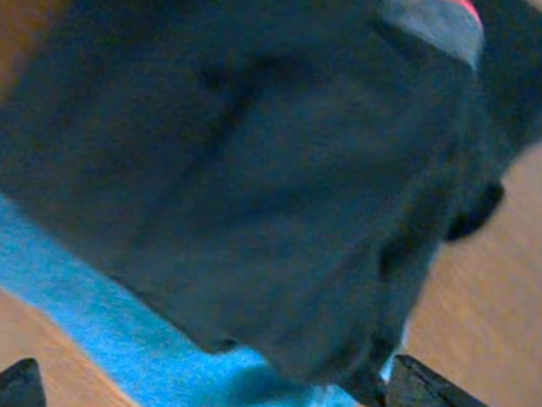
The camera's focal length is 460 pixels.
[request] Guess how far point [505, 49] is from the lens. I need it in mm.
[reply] 308 millimeters.
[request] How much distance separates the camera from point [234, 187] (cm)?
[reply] That's 15.7 centimeters.
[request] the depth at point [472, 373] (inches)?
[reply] Around 13.3 inches.
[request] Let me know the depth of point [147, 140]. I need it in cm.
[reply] Somewhere near 15.7 centimeters.
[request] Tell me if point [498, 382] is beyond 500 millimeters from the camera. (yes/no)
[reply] no
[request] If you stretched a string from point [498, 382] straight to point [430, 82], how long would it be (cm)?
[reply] Around 24.7 centimeters.
